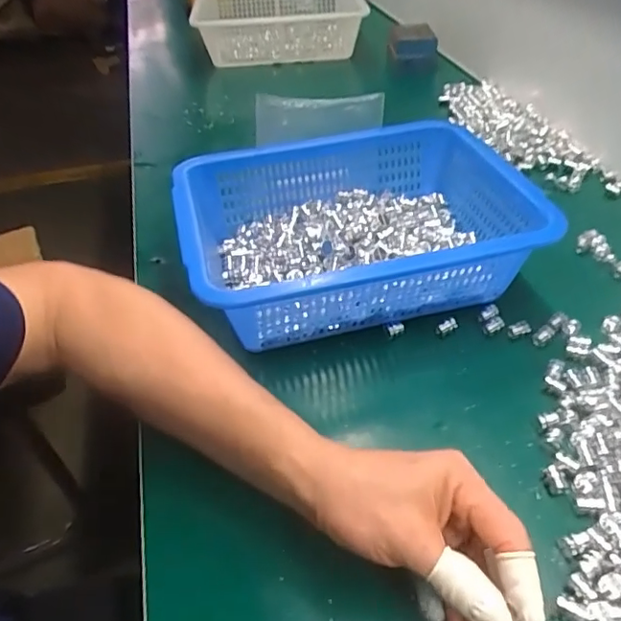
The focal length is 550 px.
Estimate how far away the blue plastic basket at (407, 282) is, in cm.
50.7
